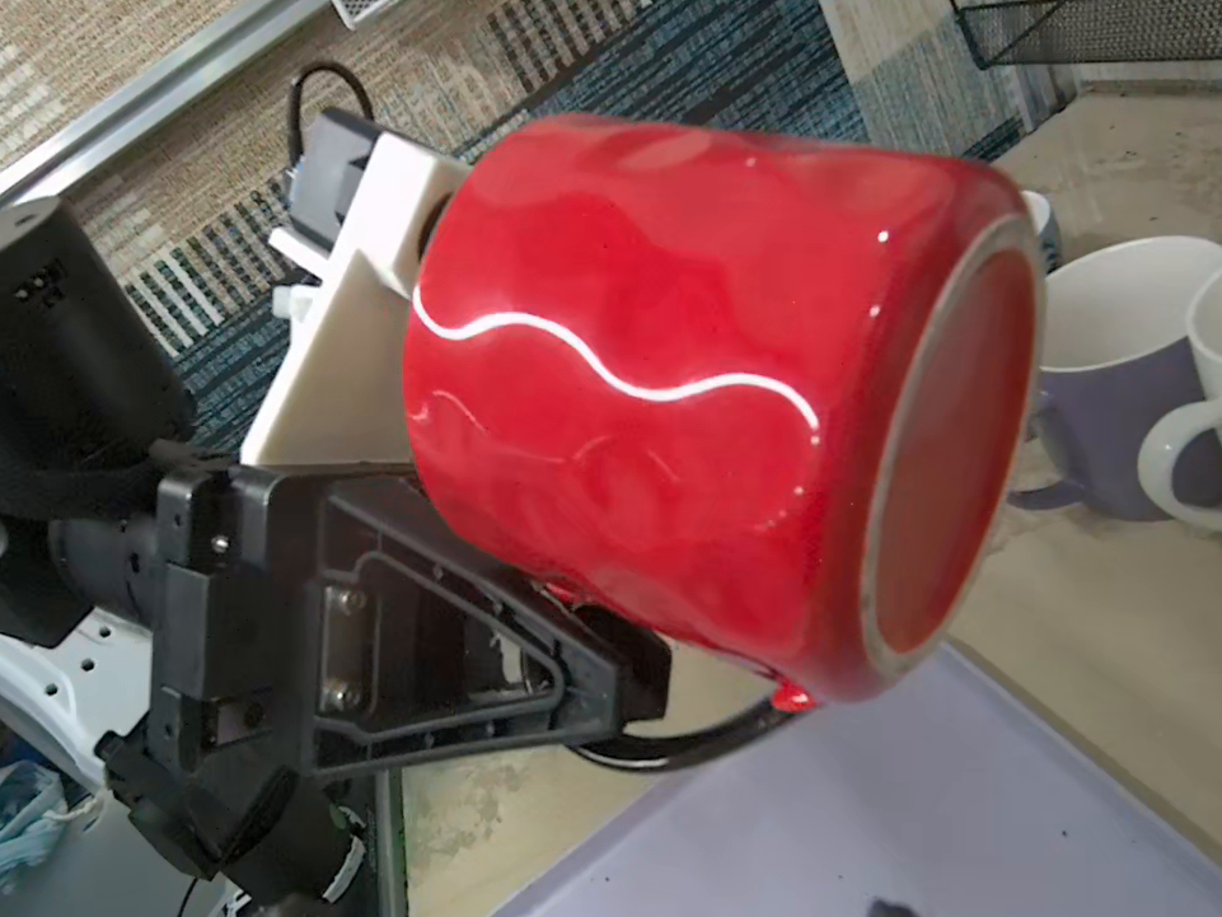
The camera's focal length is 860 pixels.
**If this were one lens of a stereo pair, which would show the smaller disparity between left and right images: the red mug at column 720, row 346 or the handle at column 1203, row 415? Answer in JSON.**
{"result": "the handle"}

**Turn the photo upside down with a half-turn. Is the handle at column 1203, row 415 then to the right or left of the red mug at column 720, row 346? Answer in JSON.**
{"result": "left"}

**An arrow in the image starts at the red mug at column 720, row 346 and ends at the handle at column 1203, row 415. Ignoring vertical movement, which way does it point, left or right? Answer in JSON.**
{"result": "right"}

